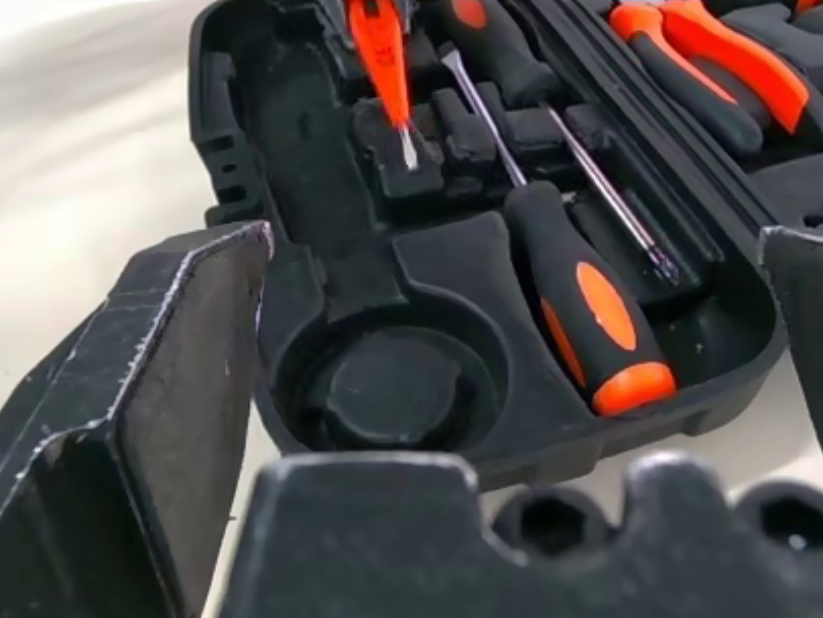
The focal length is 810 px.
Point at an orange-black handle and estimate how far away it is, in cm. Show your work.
Pixel: (598, 326)
Endpoints: (546, 317), (617, 279)
Size in pixels = √((617 − 546)² + (317 − 279)²) = 81 px
Actual size ≈ 2.3 cm
Distance from the camera = focal length × actual size / size in pixels = 810 × 2.3 / 81 = 23.0 cm
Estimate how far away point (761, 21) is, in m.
0.325
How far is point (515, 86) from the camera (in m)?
0.296
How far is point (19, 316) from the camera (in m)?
0.250
